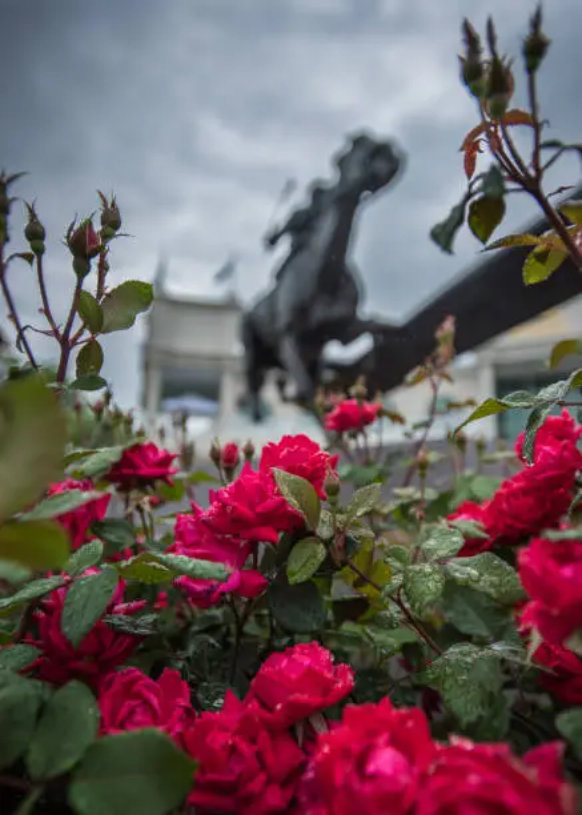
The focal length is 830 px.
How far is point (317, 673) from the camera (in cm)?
45.8
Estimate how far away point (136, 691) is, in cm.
47.3
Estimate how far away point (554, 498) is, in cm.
59.9
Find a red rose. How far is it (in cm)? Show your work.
Position in the image: (241, 763)
Opposite edges: (196, 719), (288, 809)
Size in pixels = √((288 − 196)² + (809 − 719)²) = 129 px
Actual size ≈ 6.6 cm
Depth = focal length × actual size ÷ size in pixels = 830 × 6.6 ÷ 129 = 42.5 cm
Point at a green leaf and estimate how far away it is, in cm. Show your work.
Position in the image: (63, 731)
Opposite edges: (39, 779), (85, 685)
Size in pixels = √((85 − 39)² + (779 − 685)²) = 105 px
Actual size ≈ 5.2 cm
Depth = focal length × actual size ÷ size in pixels = 830 × 5.2 ÷ 105 = 41.1 cm
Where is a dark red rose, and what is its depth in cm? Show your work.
Position in the image: (496, 782)
Opposite edges: (424, 781), (573, 789)
Size in pixels = √((573 − 424)² + (789 − 781)²) = 149 px
Actual size ≈ 6.1 cm
Depth = focal length × actual size ÷ size in pixels = 830 × 6.1 ÷ 149 = 34.0 cm
